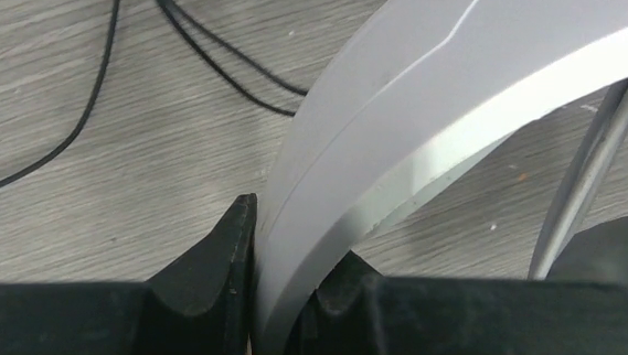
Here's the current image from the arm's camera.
The range from the camera to the spot at pixel 443,319 is three centimetres.
Measured from the camera, the spot at pixel 153,254 sits behind the spot at pixel 445,162 by fifteen centimetres.
The depth at the spot at pixel 22,43 is seventeen centimetres.
The depth at the spot at pixel 150,222 is twenty-one centimetres.
The range from the camera to the spot at pixel 194,117 is twenty centimetres.
Looking through the camera, the spot at pixel 27,39 is about seventeen centimetres away.
The segment joining the spot at pixel 445,162 and the spot at pixel 22,43 has a length of eighteen centimetres.
